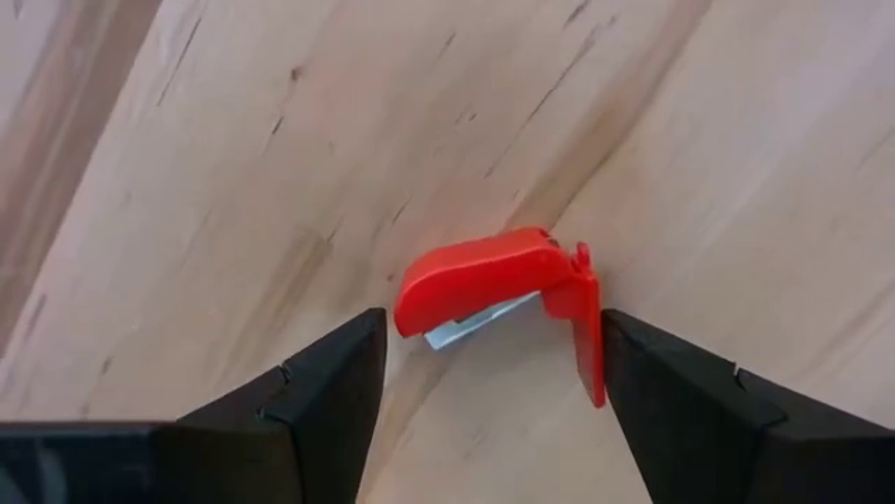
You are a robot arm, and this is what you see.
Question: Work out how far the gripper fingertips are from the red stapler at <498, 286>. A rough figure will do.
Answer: 0.02 meters

